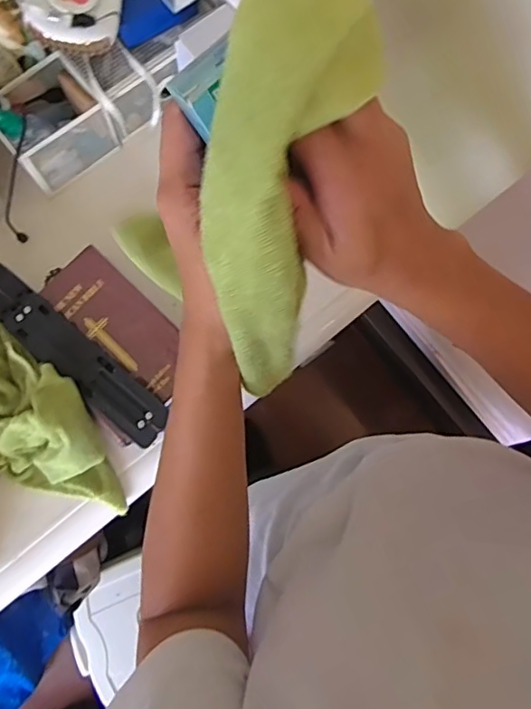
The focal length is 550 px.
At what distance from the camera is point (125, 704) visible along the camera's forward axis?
0.30 metres

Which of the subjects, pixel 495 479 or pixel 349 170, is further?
pixel 495 479

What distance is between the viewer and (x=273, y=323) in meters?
0.28

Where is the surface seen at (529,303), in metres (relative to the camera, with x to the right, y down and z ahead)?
(0.153, -0.031, 0.331)

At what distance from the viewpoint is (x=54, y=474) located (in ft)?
1.79

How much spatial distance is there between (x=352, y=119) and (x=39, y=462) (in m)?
0.44

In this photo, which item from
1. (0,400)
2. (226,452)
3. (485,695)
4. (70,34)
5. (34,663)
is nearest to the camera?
(485,695)

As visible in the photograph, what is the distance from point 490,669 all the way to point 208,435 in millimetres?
172

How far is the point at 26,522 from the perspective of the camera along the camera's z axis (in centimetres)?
59.3

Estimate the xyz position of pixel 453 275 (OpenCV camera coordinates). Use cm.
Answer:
(10.0, -4.3, 29.9)

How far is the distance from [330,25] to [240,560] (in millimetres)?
317

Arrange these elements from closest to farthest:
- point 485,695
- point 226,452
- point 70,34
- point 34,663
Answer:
point 485,695 → point 226,452 → point 70,34 → point 34,663

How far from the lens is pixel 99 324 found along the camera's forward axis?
1.775 feet

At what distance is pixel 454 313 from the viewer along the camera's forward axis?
310mm

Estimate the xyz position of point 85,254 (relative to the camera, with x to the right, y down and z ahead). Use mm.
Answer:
(-187, -104, 554)

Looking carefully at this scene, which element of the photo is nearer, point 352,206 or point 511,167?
point 352,206

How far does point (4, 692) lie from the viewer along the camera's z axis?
3.605ft

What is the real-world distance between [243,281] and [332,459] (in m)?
0.27

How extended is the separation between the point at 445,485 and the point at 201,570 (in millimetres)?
168

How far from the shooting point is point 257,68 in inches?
7.78

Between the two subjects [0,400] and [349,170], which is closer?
[349,170]

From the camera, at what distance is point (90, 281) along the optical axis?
21.54 inches

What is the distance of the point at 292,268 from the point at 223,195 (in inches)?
1.99
